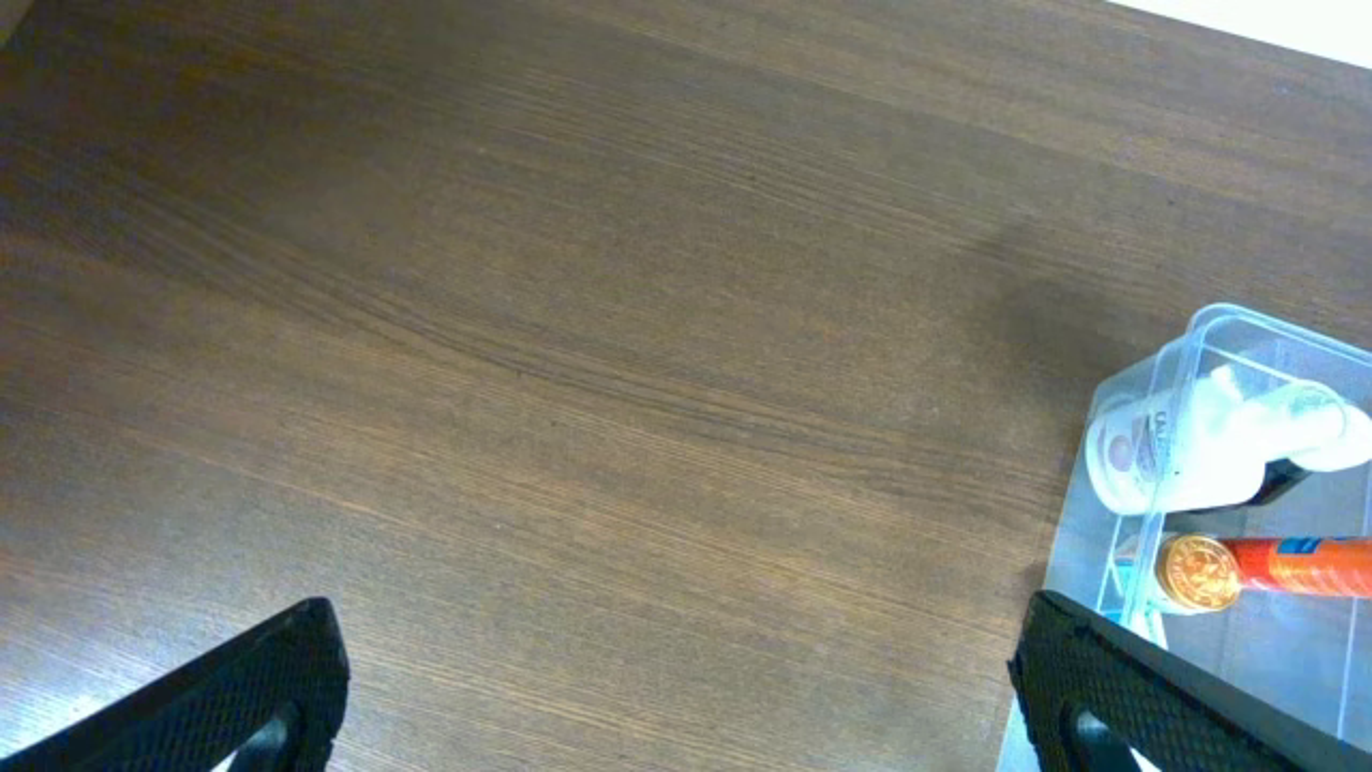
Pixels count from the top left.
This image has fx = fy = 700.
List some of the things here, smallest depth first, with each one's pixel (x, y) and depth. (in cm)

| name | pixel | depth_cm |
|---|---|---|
| orange tube | [1319, 567] | 32.8 |
| clear plastic bin | [1175, 434] | 34.1 |
| white plastic bottle | [1139, 455] | 37.8 |

